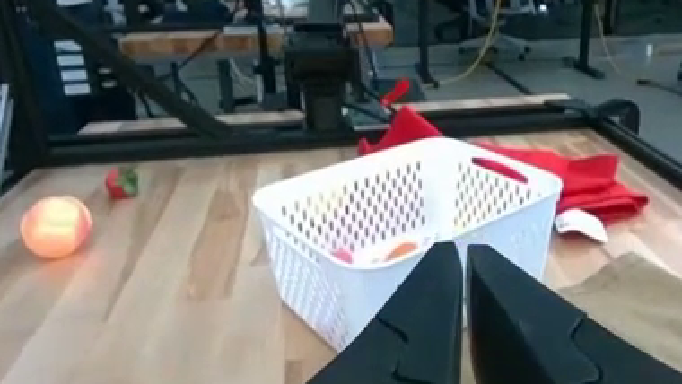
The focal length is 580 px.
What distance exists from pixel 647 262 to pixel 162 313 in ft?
1.205

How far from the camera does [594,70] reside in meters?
3.964

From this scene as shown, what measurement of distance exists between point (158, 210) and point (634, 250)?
46.3cm

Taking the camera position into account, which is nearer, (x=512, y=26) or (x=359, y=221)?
(x=359, y=221)

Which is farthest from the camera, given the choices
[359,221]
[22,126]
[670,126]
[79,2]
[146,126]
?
[670,126]

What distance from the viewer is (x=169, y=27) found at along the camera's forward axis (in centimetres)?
177.1

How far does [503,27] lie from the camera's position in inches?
169.76

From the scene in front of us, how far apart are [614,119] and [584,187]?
0.239m

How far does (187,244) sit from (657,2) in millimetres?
4584

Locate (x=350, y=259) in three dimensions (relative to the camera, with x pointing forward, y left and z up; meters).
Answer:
(0.466, -0.009, -0.053)

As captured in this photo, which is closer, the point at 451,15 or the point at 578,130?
the point at 578,130

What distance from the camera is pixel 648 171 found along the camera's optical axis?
0.631m

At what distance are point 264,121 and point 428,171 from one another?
0.362 metres

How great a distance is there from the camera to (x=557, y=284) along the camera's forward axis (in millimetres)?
442

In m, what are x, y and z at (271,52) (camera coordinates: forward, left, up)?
(1.657, 0.187, 0.389)

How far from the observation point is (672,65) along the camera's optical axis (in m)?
4.060

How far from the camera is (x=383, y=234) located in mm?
511

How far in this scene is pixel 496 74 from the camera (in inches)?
151.88

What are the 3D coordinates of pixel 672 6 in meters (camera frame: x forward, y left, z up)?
(4.090, -2.519, 1.417)

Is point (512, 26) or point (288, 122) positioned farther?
point (512, 26)

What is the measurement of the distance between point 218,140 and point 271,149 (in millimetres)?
70

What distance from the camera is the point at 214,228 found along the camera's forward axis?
1.913 feet

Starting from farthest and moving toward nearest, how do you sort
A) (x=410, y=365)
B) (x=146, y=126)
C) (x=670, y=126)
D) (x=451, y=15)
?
(x=451, y=15), (x=670, y=126), (x=146, y=126), (x=410, y=365)
